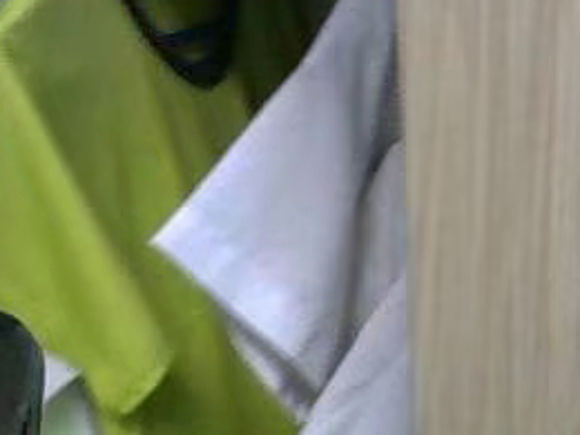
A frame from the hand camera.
Q: Measure the straight-line distance from the lime-green shirt at pixel <119, 340> to the white garment at pixel <308, 384>. Report lengths in millimetres. Reply in plain English.
A: Straight-line distance, the lime-green shirt at pixel <119, 340> to the white garment at pixel <308, 384>: 84 millimeters.
Q: Measure the straight-line distance from the surface at <150, 409> to the surface at <563, 34>. Report lengths in millimetres. Reply in plain English.
A: Straight-line distance, the surface at <150, 409> to the surface at <563, 34>: 277 millimeters.
Q: Measure the straight-line distance from the surface at <159, 61> to the surface at <228, 166>. Report lengths in millimetres. Reply in plain English.
A: Straight-line distance, the surface at <159, 61> to the surface at <228, 166>: 124 millimeters.
Q: Measure the straight-line distance from the surface at <569, 259> to the surface at <112, 81>. Report lengths in millimetres. Reply in plain English.
A: Straight-line distance, the surface at <569, 259> to the surface at <112, 81>: 239 millimeters.
Q: The surface at <112, 81> and the surface at <563, 34>: which one is nearer to the camera? Answer in a sentence.
A: Between the surface at <112, 81> and the surface at <563, 34>, the one closer to the camera is the surface at <563, 34>.
Q: What depth would a depth sensor at the camera report for the white garment at pixel <308, 384> (millimetres)? Answer in a sentence.
A: The image puts the white garment at pixel <308, 384> at a depth of 366 millimeters.
